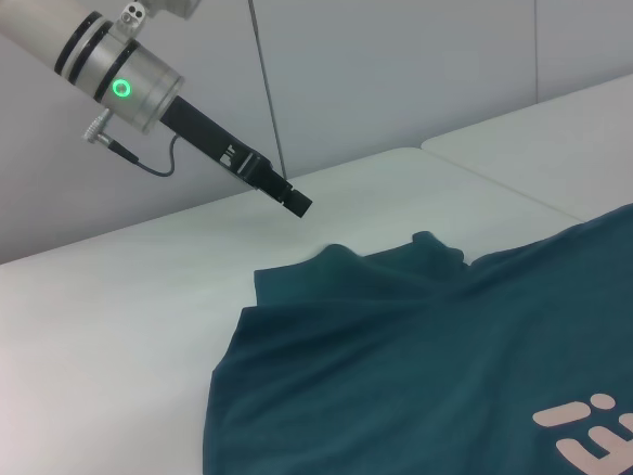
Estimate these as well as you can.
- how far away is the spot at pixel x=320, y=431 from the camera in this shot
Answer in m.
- 0.404m
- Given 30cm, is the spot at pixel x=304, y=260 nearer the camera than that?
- Nope
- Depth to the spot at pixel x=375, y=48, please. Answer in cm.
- 84.6cm
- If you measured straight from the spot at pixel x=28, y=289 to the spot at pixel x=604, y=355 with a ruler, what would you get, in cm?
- 53.7cm
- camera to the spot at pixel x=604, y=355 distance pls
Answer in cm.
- 42.4cm
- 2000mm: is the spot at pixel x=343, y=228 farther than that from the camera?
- Nope
